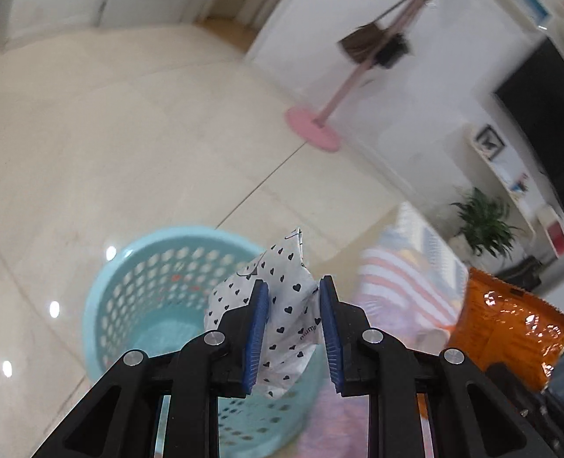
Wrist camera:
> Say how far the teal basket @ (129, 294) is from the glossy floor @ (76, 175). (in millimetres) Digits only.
529
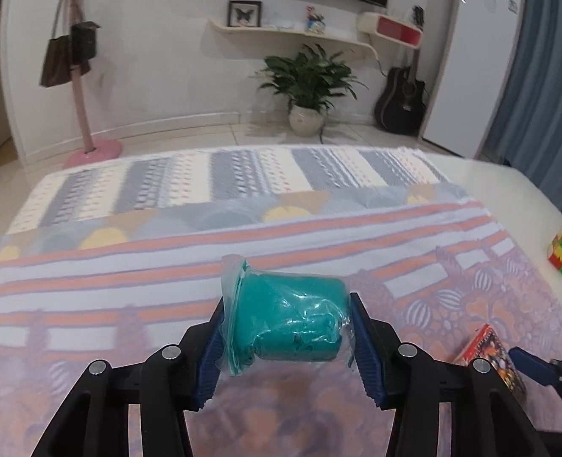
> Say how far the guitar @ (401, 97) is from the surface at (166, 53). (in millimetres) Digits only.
1554
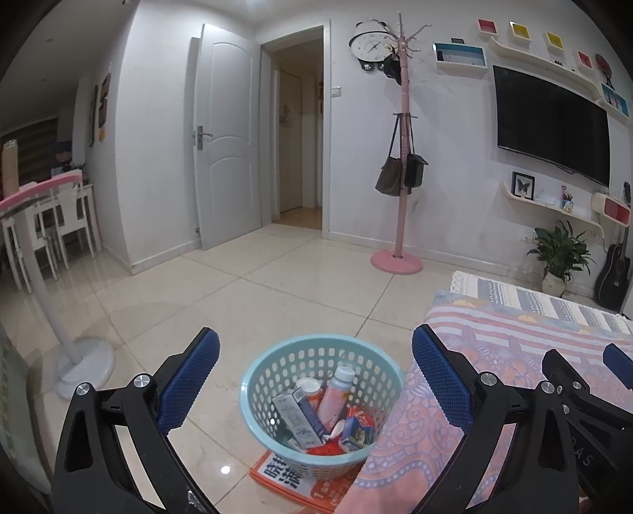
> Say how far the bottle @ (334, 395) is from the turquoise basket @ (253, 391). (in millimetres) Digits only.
166
